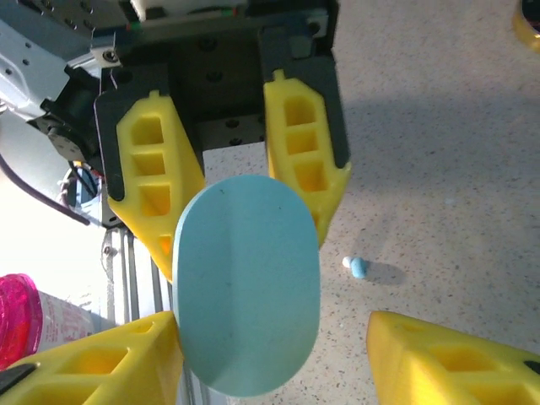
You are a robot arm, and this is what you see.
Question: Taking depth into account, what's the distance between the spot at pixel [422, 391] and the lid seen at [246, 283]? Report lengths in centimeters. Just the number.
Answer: 4.7

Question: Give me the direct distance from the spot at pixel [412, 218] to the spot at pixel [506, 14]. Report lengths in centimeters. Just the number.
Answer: 33.7

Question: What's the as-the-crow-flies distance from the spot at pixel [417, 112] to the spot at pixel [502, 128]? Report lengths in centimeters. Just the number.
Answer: 9.4

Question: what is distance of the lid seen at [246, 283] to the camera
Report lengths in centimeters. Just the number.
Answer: 9.0

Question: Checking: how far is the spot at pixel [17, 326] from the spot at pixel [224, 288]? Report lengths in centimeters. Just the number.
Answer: 29.8

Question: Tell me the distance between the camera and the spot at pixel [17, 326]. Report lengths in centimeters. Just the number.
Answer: 28.4

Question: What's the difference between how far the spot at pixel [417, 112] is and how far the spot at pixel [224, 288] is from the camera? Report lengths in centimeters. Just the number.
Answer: 32.2

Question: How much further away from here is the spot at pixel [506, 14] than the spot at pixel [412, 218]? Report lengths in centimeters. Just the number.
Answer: 9.4

